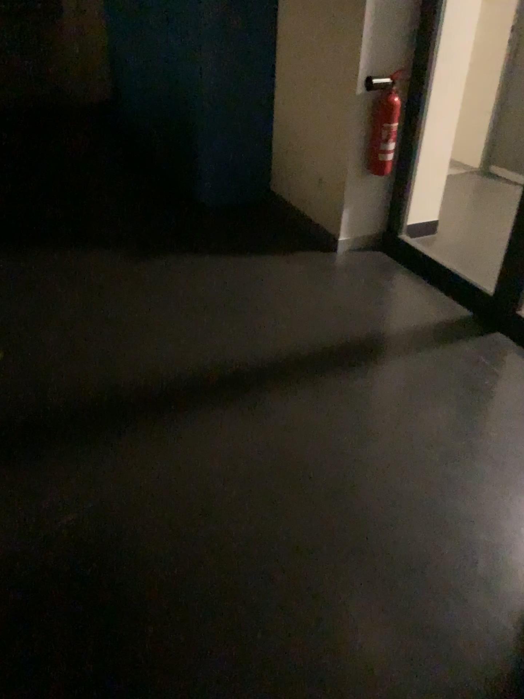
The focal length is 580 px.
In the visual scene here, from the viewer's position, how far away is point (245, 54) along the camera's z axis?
3.51m

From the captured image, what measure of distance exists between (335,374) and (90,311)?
47.3 inches

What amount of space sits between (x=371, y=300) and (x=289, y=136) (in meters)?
1.35

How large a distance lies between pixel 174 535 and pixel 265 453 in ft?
1.43

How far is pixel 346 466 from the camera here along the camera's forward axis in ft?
6.40

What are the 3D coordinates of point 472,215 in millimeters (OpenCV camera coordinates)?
(1430, -854, 3945)

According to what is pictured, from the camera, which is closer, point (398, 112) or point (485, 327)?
point (485, 327)

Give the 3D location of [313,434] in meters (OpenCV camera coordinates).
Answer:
(0.19, 0.33, 2.08)

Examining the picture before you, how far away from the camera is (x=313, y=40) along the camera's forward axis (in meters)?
3.14

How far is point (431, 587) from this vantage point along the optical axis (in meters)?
1.59

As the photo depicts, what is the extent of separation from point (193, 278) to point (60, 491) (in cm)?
150

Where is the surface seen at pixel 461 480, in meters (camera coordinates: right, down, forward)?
(0.66, 0.45, 1.91)

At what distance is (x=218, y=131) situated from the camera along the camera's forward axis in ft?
12.2

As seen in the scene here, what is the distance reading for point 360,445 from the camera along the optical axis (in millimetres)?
2043

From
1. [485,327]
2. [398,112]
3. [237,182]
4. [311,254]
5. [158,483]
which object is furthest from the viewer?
[237,182]

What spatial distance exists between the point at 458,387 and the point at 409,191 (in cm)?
138

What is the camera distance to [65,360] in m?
2.41

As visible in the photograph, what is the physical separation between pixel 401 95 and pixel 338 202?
624 mm

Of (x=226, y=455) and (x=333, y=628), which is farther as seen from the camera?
(x=226, y=455)

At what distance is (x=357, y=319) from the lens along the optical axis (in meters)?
2.77

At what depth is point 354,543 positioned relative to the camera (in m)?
1.70

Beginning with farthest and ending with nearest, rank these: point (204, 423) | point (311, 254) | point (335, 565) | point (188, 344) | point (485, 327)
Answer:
point (311, 254) > point (485, 327) > point (188, 344) > point (204, 423) > point (335, 565)

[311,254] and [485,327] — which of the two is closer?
[485,327]
